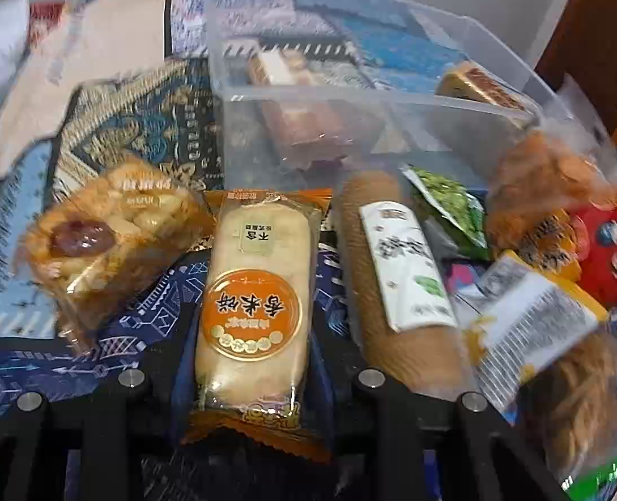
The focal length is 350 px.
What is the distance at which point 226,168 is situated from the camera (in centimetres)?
15.1

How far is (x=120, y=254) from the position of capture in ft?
0.378

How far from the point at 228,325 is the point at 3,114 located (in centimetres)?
29.2

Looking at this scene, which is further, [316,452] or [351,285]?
[351,285]

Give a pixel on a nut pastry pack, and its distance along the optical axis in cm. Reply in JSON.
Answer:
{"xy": [111, 237], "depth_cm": 11.6}

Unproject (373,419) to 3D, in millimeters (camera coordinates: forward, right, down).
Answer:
(72, 16, 38)

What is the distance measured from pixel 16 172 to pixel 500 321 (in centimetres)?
27.3

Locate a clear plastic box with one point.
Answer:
[371, 107]

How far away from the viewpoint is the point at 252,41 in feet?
0.872

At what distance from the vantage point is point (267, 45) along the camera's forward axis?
0.265 metres

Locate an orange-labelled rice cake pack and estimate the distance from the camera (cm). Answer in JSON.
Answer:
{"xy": [252, 305], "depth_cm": 10.5}

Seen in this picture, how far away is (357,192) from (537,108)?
18.7 cm

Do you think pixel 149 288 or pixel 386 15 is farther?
pixel 386 15

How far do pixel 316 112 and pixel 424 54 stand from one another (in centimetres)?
24.3

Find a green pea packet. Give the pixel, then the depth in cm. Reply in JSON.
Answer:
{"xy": [451, 203], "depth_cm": 16.4}

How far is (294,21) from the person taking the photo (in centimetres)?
24.3

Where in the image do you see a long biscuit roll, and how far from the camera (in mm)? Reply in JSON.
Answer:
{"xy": [399, 278], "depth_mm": 119}

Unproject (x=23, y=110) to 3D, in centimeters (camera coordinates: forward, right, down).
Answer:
(19.1, -22.4, -11.1)

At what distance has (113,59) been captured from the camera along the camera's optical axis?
0.788 feet

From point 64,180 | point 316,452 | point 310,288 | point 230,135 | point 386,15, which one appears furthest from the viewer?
point 386,15

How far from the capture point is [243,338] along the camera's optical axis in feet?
0.326

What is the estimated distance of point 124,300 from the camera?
12.6 centimetres
